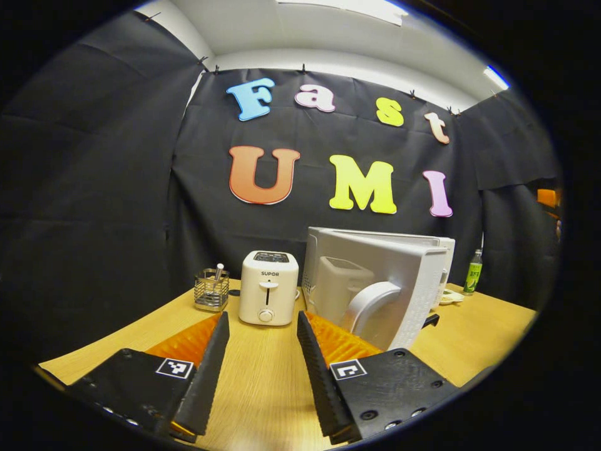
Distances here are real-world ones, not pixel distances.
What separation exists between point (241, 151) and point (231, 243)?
45.9 cm

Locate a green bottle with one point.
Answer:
[474, 273]

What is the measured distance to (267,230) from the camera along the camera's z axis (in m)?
0.80

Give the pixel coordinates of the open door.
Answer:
(374, 285)

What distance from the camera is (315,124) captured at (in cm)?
87.7

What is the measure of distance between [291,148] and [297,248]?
50.6 cm

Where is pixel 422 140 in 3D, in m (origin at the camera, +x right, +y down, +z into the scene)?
(0.744, -0.558, 0.925)

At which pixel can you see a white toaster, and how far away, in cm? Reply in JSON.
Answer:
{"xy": [267, 288], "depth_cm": 36.9}

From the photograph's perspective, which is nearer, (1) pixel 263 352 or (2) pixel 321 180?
(1) pixel 263 352

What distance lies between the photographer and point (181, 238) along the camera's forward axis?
71.9 cm

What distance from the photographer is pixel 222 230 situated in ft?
2.48

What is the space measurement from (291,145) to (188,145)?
0.47 meters

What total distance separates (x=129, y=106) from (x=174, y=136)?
0.28 meters

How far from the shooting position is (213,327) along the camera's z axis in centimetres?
10.9

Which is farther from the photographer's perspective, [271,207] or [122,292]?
[271,207]

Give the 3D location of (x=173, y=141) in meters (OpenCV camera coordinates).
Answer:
(-0.528, -0.421, 0.659)

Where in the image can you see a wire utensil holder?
(210, 289)

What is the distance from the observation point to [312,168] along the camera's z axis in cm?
86.3

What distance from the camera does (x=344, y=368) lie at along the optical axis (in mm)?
63

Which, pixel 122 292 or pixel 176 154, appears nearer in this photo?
pixel 122 292

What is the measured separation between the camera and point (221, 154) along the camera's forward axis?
77.7 centimetres
